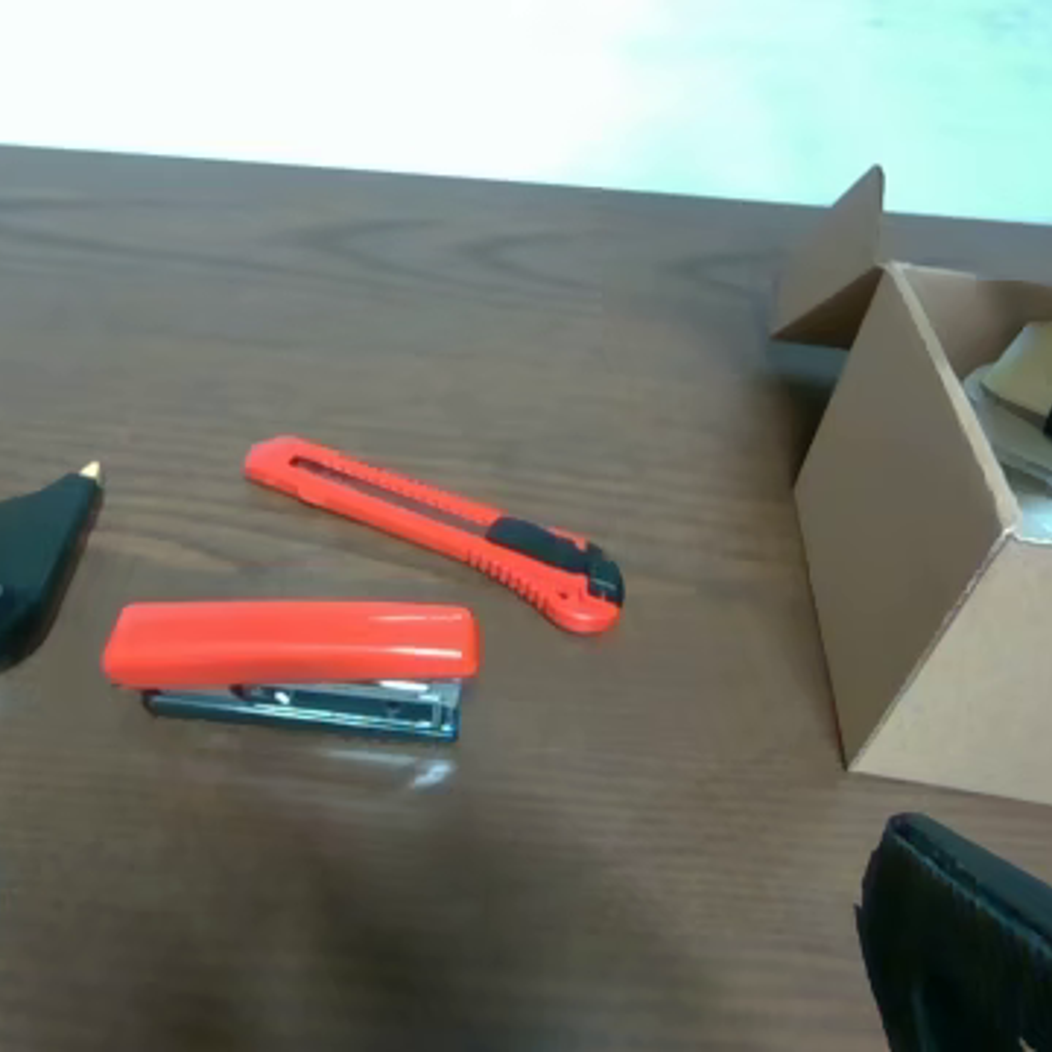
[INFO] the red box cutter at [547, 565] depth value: 32 cm
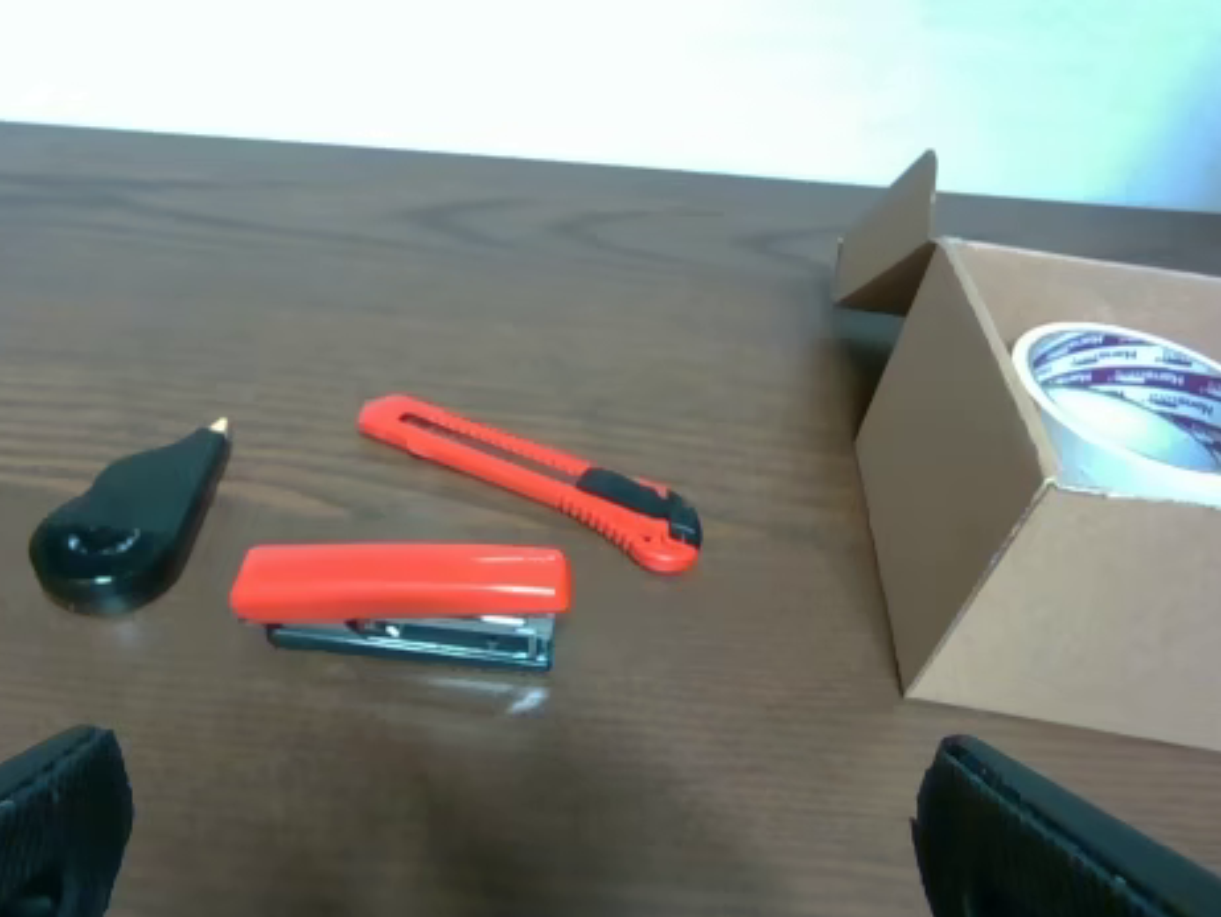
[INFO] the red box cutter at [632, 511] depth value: 32 cm
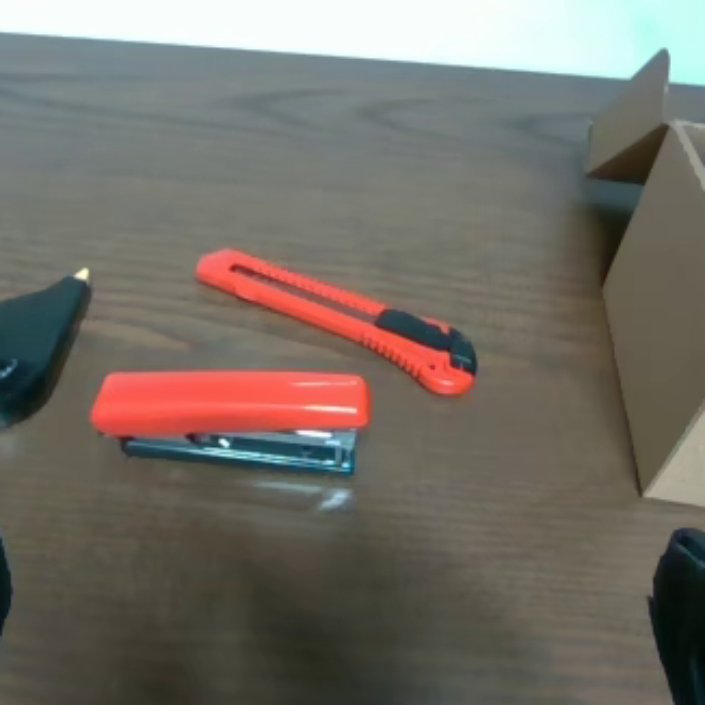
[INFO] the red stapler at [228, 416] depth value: 26 cm
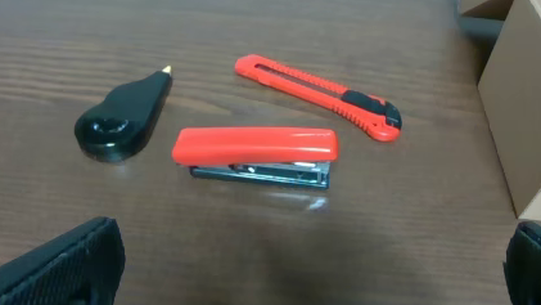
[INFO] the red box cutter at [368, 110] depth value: 32 cm
